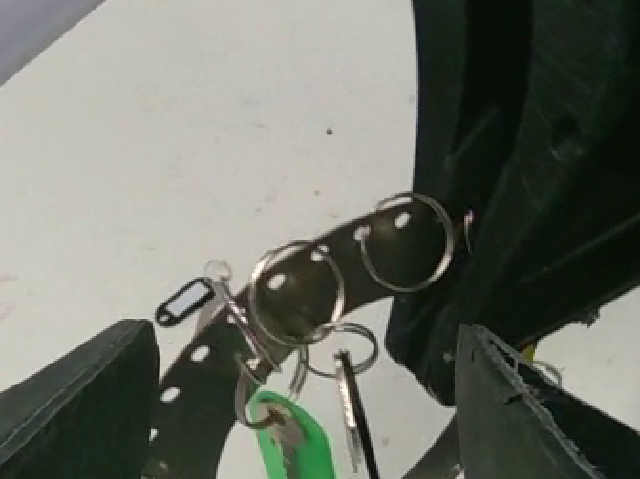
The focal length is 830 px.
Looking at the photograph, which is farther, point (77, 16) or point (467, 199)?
point (77, 16)

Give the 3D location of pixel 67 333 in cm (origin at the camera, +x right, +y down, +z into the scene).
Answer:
(-17.5, 6.5, 57.6)

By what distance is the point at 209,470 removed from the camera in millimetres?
194

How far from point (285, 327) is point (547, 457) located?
103mm

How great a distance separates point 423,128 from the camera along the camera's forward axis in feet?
0.662

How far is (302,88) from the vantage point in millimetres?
732

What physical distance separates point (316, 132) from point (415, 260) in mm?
501

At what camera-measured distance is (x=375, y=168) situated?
0.647 meters

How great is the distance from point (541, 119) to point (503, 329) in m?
0.057

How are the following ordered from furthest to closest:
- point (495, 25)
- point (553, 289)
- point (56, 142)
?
point (56, 142) → point (553, 289) → point (495, 25)

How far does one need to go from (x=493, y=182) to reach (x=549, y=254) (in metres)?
0.022

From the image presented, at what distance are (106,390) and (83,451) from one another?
1.2 cm

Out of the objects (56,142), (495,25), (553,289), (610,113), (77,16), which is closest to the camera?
(610,113)

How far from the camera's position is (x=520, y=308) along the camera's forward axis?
0.205m

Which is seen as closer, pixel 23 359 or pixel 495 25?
pixel 495 25

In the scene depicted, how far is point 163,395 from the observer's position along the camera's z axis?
180mm

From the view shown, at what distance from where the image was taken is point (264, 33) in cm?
79.9

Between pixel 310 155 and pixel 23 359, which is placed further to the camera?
pixel 310 155

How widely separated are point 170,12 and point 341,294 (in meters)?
0.725

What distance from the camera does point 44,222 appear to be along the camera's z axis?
2.154 feet

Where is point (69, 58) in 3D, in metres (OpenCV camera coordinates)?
(-0.246, -0.179, 0.817)

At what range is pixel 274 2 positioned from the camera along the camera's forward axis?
0.837m

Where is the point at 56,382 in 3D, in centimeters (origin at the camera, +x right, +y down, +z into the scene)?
(-3.5, 1.9, 11.0)
